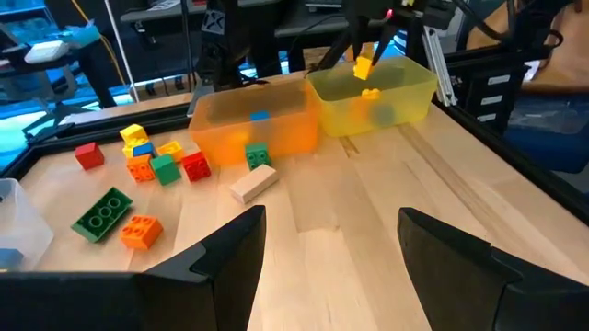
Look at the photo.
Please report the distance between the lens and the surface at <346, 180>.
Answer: Roughly 387 mm from the viewpoint.
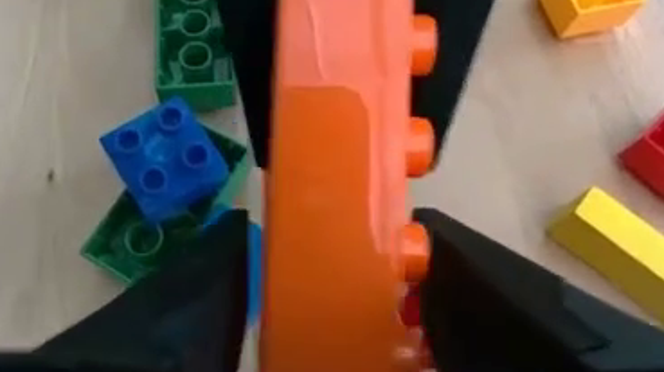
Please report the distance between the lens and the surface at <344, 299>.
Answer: Roughly 91 mm from the viewpoint.
